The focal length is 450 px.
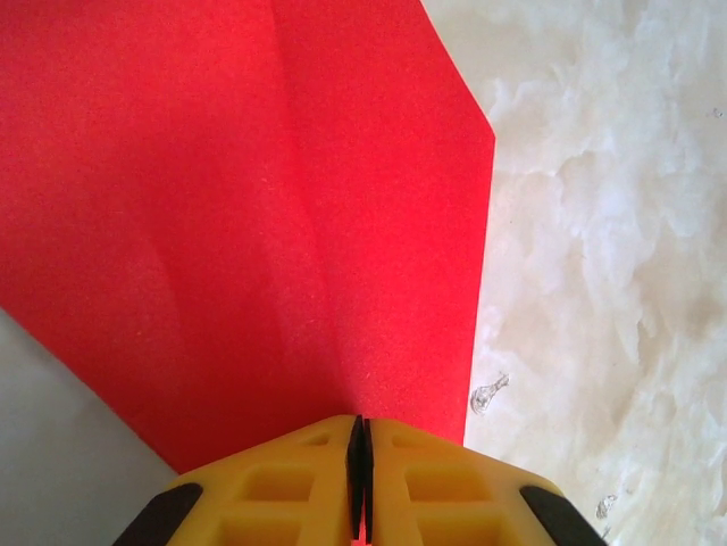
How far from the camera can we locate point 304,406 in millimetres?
88

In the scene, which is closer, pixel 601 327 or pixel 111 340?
pixel 111 340

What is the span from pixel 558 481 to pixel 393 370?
74 millimetres

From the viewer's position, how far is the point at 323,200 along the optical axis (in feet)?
0.287

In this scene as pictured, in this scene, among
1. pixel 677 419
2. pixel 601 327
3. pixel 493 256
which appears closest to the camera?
pixel 493 256

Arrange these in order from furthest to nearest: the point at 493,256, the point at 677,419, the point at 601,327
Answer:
the point at 677,419 → the point at 601,327 → the point at 493,256

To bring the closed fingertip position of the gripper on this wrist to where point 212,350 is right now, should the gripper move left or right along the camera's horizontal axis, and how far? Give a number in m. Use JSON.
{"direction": "left", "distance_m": 0.026}

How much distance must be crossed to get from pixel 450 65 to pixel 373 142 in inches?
1.16

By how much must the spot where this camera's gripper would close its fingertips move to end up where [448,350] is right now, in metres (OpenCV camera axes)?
(0.021, -0.017, 0.012)

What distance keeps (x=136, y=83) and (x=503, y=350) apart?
0.100 m

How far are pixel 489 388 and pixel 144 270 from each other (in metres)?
0.086

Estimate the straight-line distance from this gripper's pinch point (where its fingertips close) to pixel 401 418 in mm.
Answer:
11

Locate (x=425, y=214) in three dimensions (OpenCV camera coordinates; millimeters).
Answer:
(16, -14, 100)

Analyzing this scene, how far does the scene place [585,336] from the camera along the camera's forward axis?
5.30 inches

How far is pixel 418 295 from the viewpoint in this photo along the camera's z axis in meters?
0.100

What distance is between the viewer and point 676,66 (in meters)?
0.154

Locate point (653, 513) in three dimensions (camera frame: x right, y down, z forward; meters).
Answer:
(0.108, 0.086, 0.160)

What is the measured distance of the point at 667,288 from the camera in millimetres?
158

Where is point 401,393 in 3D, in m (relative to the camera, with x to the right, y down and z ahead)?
(0.010, 0.026, 0.099)

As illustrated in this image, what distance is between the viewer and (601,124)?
5.27 inches

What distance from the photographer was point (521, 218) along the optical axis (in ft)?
0.388

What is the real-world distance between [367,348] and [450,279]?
0.027 metres

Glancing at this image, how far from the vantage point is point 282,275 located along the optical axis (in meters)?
0.084

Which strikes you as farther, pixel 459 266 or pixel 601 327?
pixel 601 327

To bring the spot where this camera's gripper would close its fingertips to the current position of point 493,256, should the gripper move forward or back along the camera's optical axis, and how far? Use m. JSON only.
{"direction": "forward", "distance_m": 0.020}

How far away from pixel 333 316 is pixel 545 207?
71 millimetres

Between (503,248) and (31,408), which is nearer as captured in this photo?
(31,408)
